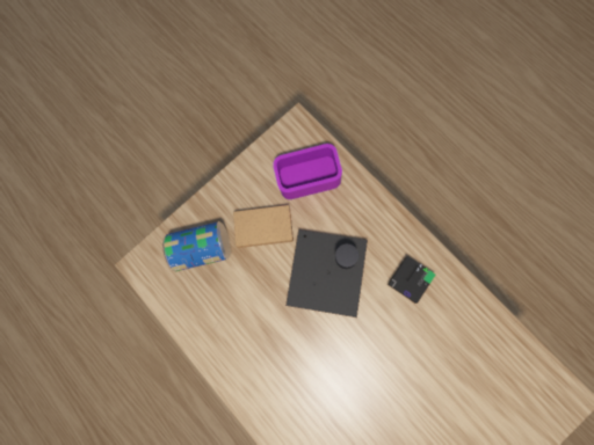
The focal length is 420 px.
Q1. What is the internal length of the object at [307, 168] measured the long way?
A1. 110 millimetres

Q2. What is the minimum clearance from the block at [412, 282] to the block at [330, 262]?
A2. 48 millimetres

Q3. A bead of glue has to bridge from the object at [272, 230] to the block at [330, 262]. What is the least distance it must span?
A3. 7 millimetres

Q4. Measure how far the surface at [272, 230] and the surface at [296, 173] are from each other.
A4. 129 millimetres

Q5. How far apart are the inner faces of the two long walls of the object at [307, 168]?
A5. 61 millimetres

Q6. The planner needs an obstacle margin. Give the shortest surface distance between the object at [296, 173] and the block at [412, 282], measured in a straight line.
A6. 189 millimetres

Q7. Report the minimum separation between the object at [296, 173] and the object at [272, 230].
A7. 17 millimetres

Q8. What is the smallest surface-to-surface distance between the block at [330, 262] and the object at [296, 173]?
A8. 66 millimetres

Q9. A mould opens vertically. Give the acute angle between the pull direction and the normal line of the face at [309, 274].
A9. 0 degrees

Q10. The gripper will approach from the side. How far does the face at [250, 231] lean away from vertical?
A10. 90 degrees

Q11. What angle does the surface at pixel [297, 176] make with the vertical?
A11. 90 degrees

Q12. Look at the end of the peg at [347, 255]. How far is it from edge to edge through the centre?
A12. 40 millimetres

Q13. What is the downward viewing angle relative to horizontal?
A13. 78 degrees

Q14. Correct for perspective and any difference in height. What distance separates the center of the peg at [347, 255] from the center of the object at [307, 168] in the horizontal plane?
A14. 182 millimetres

